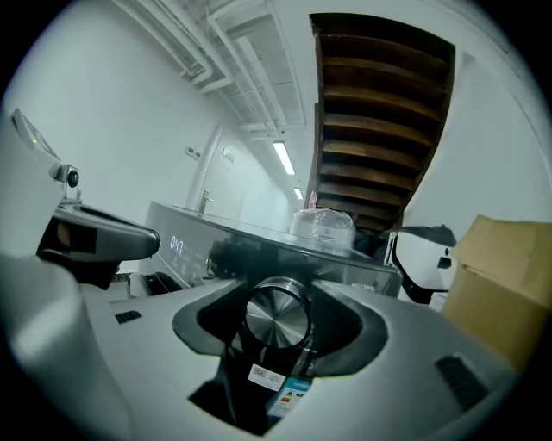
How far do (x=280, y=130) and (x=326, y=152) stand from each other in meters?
1.144

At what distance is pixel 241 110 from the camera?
1.664 meters

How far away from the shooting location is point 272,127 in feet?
5.700

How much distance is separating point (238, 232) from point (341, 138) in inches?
61.29

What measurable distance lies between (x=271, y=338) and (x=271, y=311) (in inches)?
1.07

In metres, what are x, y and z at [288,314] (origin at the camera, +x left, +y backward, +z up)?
(-0.009, -0.087, -0.076)

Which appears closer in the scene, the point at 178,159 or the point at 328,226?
the point at 328,226

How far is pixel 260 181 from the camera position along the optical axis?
284.5cm

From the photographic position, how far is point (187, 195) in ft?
4.479

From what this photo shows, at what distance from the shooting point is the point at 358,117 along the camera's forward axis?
3.067 ft

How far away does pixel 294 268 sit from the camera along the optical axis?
0.377 ft

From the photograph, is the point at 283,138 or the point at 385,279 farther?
the point at 283,138

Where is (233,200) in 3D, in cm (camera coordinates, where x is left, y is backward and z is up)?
(75.3, -216.4, 31.0)

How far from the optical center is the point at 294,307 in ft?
0.287

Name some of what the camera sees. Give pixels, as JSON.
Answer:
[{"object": "dark wooden stairs", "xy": [380, 113]}]

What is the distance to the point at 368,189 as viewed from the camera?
4.810 feet

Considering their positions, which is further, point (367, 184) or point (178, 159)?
point (367, 184)

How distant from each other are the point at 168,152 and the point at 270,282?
1622 millimetres
